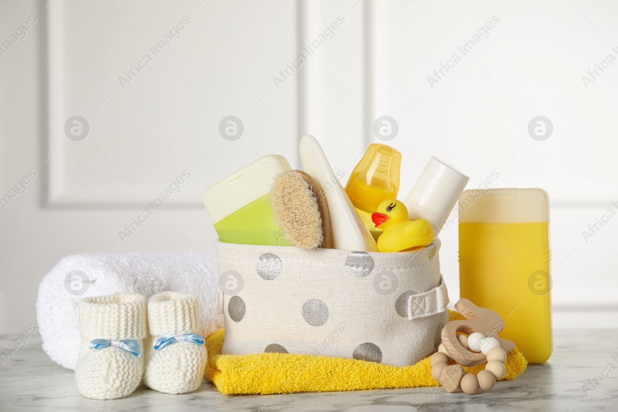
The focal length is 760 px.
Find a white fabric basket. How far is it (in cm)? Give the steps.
Position in the image: (332, 301)
Edge pixels: (219, 294), (445, 309)
Span in the image = sqrt((445 - 219)**2 + (309 - 294)**2) = 226 px
True span ~ 20.6 cm
Distance = focal length * true span / span in the image = 760 * 20.6 / 226 = 69.3 cm
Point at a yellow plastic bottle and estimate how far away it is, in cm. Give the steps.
Position in the image: (508, 262)
Edge pixels: (491, 189), (533, 362)
Span in the image = sqrt((533 - 491)**2 + (362 - 189)**2) = 178 px
True span ~ 17.8 cm
Distance = focal length * true span / span in the image = 760 * 17.8 / 178 = 76.0 cm
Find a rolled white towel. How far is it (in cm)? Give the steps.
Position in the image: (114, 281)
Edge pixels: (36, 309), (216, 270)
Span in the image = sqrt((216 - 36)**2 + (309 - 270)**2) = 184 px
True span ~ 18.8 cm
Distance = focal length * true span / span in the image = 760 * 18.8 / 184 = 77.7 cm
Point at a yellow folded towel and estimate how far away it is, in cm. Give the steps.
Position in the image: (322, 372)
Edge pixels: (206, 372), (525, 369)
Span in the image = sqrt((525 - 206)**2 + (372 - 369)**2) = 319 px
True span ~ 28.3 cm
Distance = focal length * true span / span in the image = 760 * 28.3 / 319 = 67.4 cm
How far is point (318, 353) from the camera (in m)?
0.69
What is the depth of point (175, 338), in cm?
68.2
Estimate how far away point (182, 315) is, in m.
0.69
